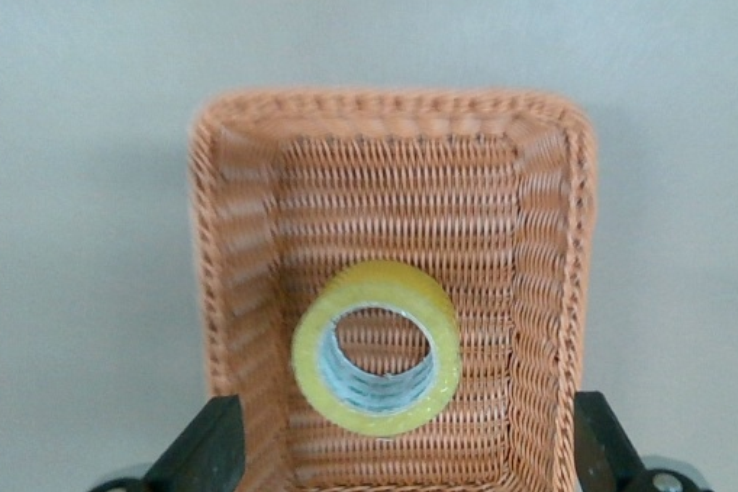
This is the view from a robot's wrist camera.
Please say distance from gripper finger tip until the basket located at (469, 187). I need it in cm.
approx 23.6 cm

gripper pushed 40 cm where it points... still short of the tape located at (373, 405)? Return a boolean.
false

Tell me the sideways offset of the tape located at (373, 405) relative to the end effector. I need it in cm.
For the tape located at (373, 405): 3.8 cm left.

